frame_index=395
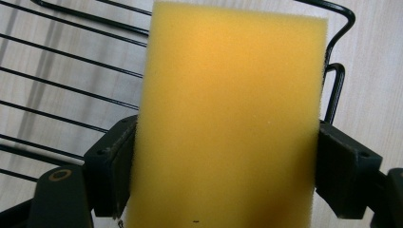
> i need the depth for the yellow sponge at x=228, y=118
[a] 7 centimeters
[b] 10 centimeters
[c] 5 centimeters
a
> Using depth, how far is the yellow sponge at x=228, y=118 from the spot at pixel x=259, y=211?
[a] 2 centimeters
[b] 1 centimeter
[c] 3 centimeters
c
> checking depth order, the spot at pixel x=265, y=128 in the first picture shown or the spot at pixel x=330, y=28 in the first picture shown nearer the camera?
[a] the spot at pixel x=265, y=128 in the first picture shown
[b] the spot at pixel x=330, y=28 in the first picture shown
a
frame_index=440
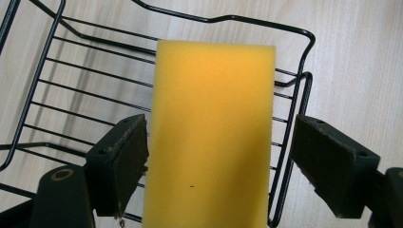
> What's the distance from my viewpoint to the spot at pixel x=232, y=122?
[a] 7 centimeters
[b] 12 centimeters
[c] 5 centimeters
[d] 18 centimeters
b
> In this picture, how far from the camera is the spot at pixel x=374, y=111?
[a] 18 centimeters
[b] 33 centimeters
a
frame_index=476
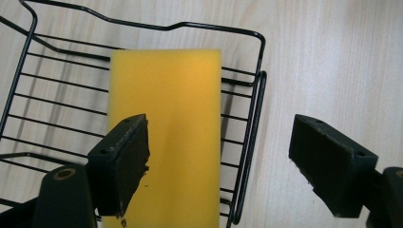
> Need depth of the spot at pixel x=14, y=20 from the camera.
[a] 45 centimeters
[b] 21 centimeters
b
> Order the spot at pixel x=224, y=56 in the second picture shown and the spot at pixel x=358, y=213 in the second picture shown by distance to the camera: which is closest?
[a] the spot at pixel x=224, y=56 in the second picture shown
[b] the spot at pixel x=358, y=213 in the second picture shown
b
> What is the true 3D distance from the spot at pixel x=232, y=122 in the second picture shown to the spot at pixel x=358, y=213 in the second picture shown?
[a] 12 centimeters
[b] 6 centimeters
b
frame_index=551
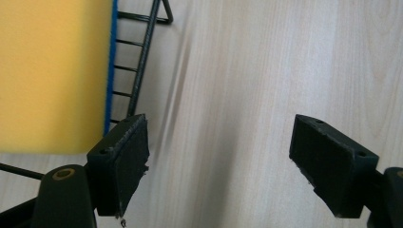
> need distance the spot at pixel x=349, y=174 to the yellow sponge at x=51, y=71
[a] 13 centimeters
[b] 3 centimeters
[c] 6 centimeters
a
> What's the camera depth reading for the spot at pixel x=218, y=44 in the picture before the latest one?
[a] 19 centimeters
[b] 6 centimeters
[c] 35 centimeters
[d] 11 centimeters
a
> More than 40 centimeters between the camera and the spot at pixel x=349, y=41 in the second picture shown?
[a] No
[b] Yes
a
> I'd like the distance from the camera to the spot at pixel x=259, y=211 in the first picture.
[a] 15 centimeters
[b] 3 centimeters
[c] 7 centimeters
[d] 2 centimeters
c
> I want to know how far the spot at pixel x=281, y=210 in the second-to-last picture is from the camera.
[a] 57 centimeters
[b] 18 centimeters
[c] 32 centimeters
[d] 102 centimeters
b
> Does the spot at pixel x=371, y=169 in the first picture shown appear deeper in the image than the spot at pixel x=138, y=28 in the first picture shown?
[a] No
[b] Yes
a
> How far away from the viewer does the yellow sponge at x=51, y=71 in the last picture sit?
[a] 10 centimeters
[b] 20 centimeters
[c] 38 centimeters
a
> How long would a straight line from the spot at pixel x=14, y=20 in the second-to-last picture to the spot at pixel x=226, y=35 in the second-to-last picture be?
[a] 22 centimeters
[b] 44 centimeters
a
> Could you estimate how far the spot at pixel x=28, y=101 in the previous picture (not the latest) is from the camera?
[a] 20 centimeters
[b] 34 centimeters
a
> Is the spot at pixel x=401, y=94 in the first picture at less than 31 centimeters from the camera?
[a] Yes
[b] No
a
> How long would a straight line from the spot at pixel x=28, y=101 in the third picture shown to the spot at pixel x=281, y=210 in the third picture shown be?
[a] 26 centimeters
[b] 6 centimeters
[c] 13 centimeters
a
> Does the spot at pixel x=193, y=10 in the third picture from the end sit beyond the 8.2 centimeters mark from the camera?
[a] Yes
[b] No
a
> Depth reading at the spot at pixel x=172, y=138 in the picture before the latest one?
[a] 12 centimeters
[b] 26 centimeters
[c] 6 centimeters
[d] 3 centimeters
a
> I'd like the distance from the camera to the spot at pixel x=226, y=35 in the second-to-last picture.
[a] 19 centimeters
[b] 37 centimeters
a
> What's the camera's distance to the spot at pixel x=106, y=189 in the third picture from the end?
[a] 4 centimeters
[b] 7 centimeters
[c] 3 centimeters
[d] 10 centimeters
b
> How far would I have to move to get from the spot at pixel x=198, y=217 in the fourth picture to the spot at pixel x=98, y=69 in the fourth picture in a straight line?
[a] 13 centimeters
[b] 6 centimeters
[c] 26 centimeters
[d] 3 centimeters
a
